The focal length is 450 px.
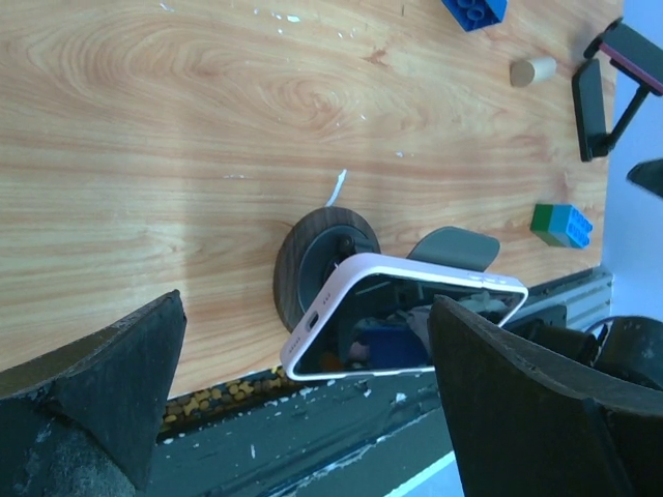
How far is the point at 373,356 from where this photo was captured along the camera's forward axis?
9.35 inches

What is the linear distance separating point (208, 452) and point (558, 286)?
503mm

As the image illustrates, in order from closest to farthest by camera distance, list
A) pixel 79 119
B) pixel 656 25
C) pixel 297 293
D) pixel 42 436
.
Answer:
pixel 42 436 → pixel 79 119 → pixel 297 293 → pixel 656 25

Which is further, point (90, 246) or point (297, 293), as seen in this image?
point (297, 293)

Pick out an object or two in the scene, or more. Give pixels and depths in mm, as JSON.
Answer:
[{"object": "round dark phone stand", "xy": [318, 264], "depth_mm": 281}]

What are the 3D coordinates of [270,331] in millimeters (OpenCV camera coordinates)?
(-38, 52, 275)

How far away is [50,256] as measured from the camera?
18.8cm

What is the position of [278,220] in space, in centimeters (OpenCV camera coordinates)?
(-3.3, -1.7, 27.0)

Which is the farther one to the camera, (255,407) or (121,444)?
(255,407)

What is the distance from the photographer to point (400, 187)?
34.7 centimetres

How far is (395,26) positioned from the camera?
1.064 ft

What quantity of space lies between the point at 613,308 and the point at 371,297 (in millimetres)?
705

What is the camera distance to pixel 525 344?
106 millimetres

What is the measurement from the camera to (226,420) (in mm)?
259

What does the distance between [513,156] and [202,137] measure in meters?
0.347

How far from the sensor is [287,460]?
0.968 ft

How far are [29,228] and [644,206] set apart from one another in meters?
0.794

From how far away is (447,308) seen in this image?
13.5 centimetres
